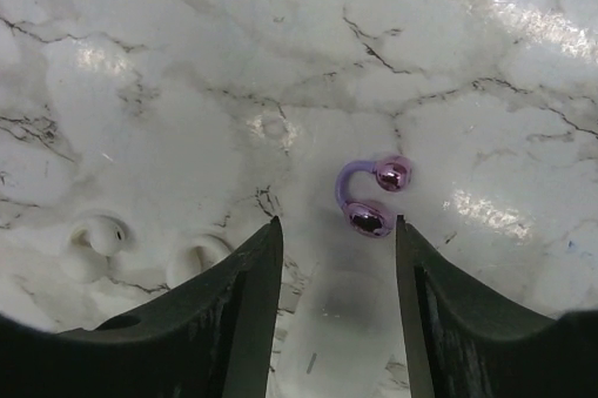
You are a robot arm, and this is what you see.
(1) Give the true size of the earbud at pixel 96,240 along its longest axis.
Solution: 3 centimeters
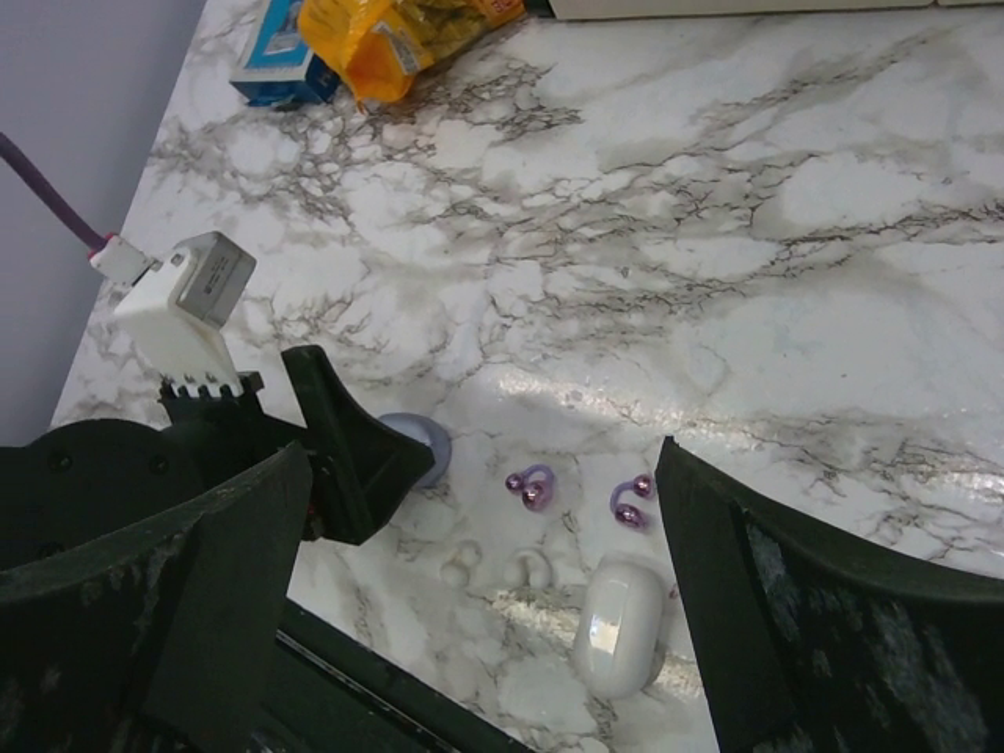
(2) Give the true size of the glossy white oval case along its longest axis.
Solution: 7 centimeters
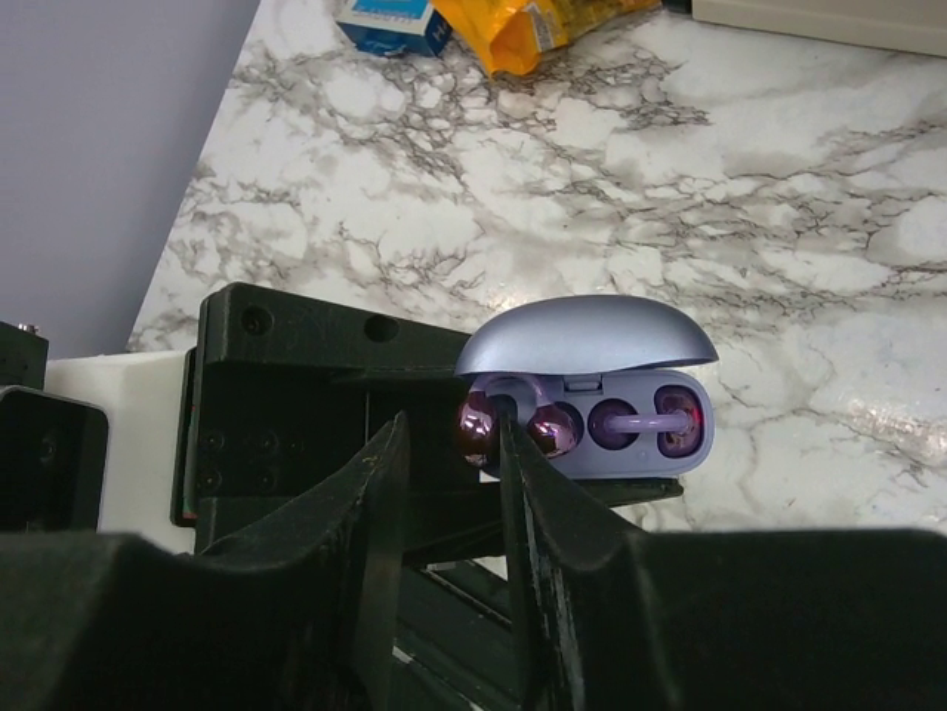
(3) Give the true size of the lid along its longest axis.
Solution: 5 centimeters
